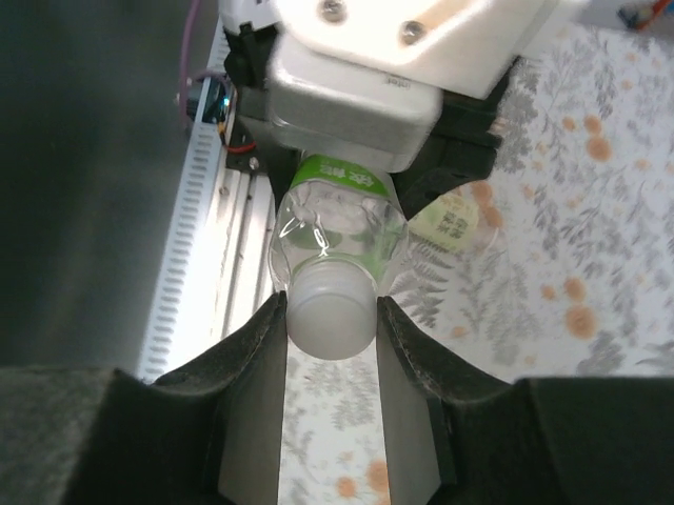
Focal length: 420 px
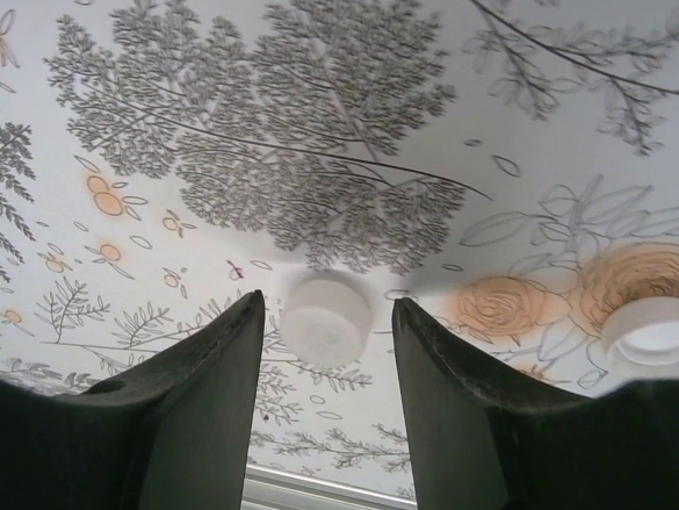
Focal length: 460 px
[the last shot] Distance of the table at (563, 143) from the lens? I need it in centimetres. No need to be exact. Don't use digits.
Twelve centimetres
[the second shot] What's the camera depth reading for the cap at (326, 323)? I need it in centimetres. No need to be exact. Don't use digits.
Sixteen centimetres
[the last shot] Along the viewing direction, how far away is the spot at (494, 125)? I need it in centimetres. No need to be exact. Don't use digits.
Twelve centimetres
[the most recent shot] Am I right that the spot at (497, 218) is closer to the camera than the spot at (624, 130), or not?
No
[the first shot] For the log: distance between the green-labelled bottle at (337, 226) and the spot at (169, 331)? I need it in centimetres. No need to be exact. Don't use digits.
Thirty-six centimetres
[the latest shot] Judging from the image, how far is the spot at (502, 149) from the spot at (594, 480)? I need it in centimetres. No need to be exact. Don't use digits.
Nine centimetres
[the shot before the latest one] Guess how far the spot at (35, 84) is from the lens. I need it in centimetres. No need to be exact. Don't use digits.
Fifty-two centimetres
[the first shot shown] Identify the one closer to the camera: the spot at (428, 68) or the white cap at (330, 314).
The spot at (428, 68)
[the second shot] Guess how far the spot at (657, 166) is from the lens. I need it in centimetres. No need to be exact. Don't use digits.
Eleven centimetres
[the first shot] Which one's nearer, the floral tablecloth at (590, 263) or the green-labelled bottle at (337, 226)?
The green-labelled bottle
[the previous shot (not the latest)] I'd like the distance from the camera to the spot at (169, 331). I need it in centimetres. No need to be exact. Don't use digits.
Forty-five centimetres
